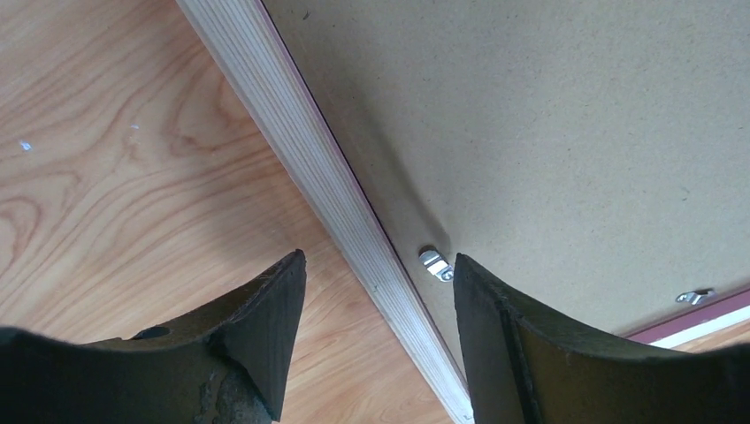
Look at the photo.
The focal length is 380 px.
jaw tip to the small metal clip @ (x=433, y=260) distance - 0.031 m
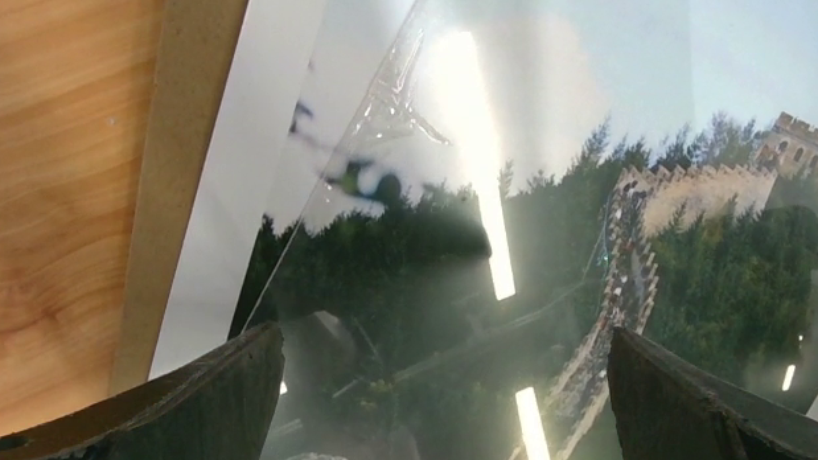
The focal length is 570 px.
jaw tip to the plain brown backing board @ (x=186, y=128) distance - 0.079 m
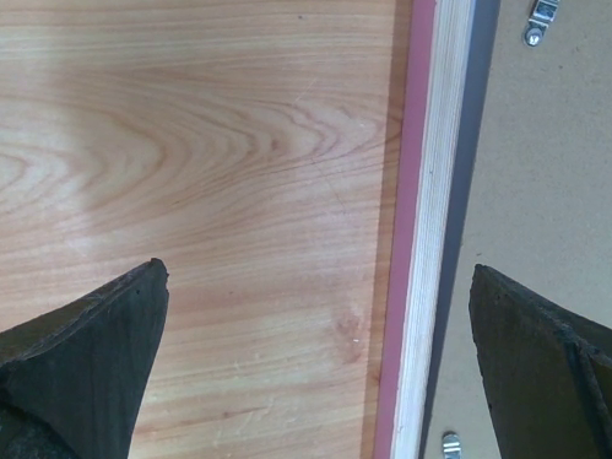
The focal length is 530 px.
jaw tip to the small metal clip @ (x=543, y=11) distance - 0.165 m
